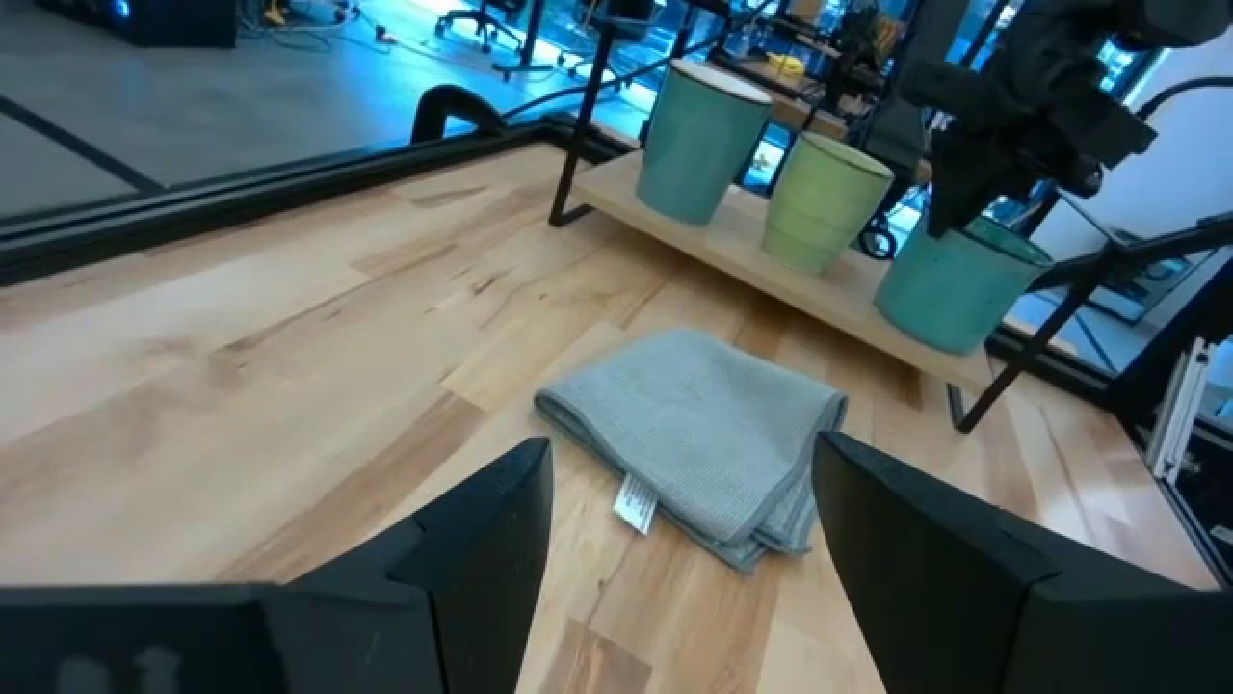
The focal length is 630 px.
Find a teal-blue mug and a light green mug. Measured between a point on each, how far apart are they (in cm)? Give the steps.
Teal-blue mug: pixel (713, 108), depth ~ 50.7 cm
Light green mug: pixel (833, 186), depth ~ 51.3 cm
Offset across the image ~ 11.7 cm
Depth offset = 51.3 - 50.7 = 0.6 cm
Straight-line distance = sqrt(offset across the image**2 + depth offset**2) = sqrt(11.7**2 + 0.6**2) = 11.7 cm
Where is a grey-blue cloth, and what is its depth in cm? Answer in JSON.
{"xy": [690, 415], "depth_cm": 38.3}
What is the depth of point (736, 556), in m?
0.315
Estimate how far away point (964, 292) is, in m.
0.502
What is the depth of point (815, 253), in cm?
55.5
